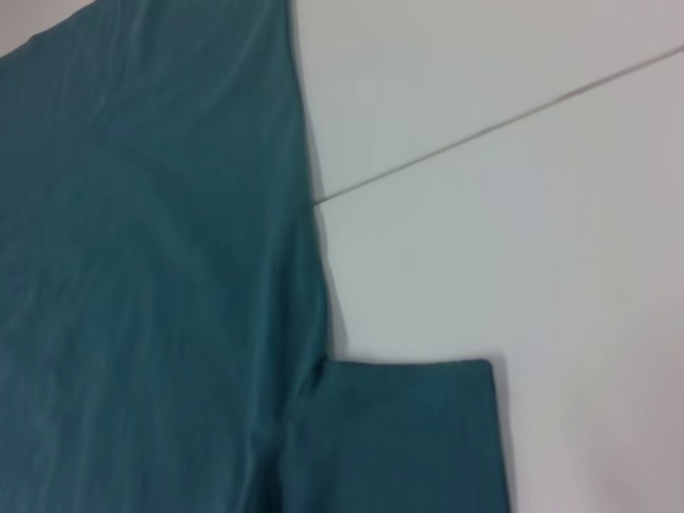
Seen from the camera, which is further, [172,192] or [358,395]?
[172,192]

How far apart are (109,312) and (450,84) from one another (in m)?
0.24

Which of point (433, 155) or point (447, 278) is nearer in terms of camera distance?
point (447, 278)

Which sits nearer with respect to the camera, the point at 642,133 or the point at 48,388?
the point at 642,133

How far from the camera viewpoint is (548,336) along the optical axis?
26.9 cm

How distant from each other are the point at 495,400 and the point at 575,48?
0.618 feet

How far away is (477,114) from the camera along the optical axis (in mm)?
342

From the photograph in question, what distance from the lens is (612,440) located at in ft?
0.79

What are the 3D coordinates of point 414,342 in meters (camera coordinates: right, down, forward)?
(0.030, 0.038, 0.294)

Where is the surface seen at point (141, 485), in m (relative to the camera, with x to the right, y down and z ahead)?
(-0.101, 0.110, 0.319)

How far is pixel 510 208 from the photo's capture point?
306 mm

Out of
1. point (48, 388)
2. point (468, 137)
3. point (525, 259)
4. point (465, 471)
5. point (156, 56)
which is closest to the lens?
point (465, 471)

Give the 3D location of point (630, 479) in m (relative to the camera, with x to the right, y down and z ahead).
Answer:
(0.100, 0.078, 0.232)

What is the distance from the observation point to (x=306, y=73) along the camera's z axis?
422 millimetres

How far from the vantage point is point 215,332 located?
0.35 meters

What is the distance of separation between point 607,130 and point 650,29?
0.204 feet

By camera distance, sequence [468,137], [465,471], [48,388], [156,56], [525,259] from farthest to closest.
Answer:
[156,56] → [48,388] → [468,137] → [525,259] → [465,471]

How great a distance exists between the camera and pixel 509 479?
0.25 metres

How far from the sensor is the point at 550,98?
326 mm

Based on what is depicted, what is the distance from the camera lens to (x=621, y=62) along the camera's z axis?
1.045ft

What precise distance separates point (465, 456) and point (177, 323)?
7.10 inches

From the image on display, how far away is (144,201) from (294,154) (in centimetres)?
11.2

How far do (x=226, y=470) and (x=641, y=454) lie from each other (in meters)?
0.18
